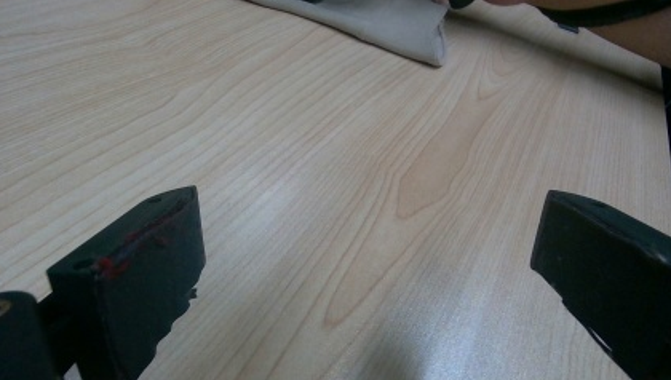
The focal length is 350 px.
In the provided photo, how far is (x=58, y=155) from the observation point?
0.142m

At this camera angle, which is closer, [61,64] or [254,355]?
[254,355]

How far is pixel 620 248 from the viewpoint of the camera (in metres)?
0.066

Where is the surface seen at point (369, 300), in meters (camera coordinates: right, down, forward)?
(0.013, 0.041, 0.127)

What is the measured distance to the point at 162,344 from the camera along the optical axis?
0.347 feet

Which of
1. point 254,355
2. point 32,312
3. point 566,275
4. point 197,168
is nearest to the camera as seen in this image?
point 32,312

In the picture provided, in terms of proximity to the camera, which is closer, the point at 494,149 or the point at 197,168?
the point at 197,168

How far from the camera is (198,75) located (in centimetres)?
19.4

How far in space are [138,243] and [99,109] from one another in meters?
0.137

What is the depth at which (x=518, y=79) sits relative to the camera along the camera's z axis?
0.265m

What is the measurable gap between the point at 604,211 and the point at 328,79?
0.562ft

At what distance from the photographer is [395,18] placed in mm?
260

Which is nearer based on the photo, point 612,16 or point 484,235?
point 484,235

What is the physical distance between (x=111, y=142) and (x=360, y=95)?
13.4 centimetres

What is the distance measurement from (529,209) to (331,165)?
0.102m

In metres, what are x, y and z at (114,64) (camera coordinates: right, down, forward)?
(-0.120, -0.068, 0.187)

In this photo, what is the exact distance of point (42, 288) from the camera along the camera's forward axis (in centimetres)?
10.9

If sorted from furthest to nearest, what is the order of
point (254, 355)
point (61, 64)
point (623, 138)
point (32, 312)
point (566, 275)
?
point (623, 138) → point (61, 64) → point (254, 355) → point (566, 275) → point (32, 312)

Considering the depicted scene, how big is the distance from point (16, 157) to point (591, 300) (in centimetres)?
19.7

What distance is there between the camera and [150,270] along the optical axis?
6.4 centimetres

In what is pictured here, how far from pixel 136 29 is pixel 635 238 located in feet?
0.838

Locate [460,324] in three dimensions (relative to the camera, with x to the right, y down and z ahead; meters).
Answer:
(0.046, 0.050, 0.128)

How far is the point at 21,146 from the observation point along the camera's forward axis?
0.466 feet
